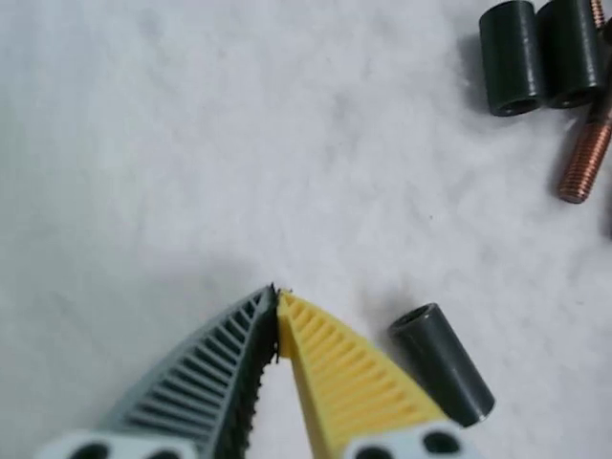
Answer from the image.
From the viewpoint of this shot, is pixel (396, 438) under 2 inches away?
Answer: No
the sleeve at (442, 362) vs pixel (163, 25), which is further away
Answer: Pixel (163, 25)
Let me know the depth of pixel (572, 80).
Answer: ~5.6 inches
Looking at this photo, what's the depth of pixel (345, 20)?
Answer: ~6.2 inches
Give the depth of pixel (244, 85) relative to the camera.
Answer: ~6.0 inches
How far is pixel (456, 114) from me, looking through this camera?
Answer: ~6.1 inches
